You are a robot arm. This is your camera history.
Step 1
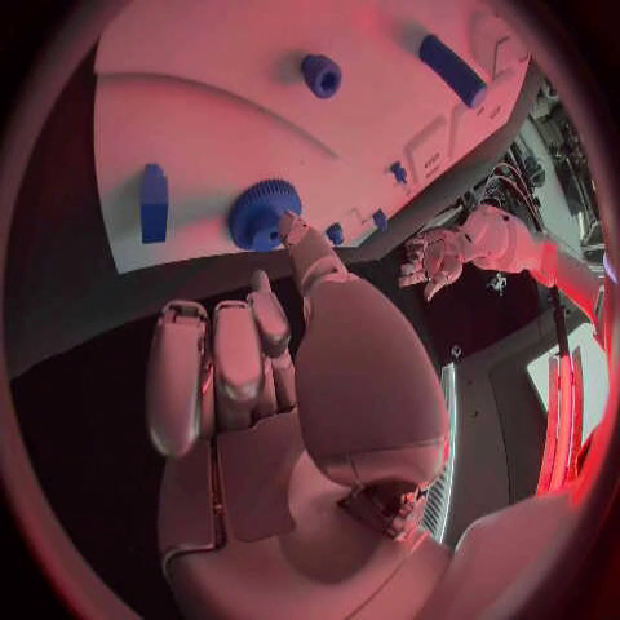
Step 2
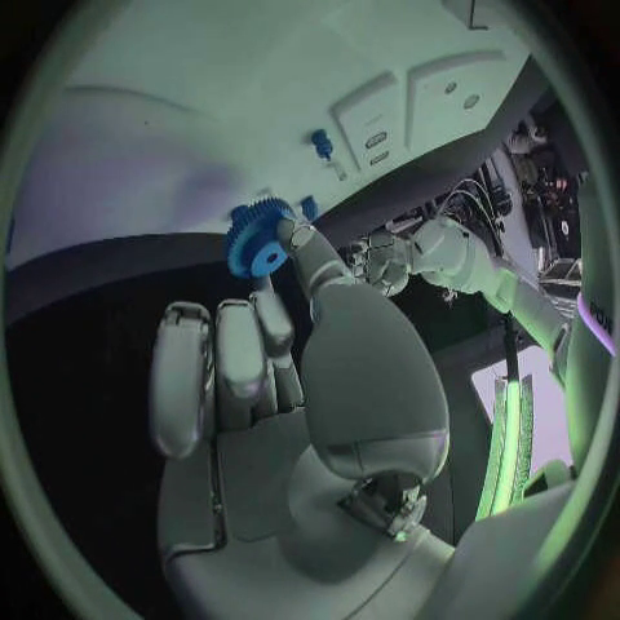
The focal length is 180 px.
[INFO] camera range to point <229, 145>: 9.0 centimeters
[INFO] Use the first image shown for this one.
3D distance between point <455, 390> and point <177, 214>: 289.5 centimeters
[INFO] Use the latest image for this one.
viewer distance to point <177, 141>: 6.6 centimeters
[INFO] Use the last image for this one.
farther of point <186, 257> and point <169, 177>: Point <186, 257>
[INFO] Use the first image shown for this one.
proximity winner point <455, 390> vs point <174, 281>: Point <174, 281>
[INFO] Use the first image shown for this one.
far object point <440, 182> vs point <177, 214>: Point <440, 182>
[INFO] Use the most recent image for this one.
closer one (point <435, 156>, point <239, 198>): Point <239, 198>
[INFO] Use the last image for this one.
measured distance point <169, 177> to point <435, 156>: 33.8 centimeters
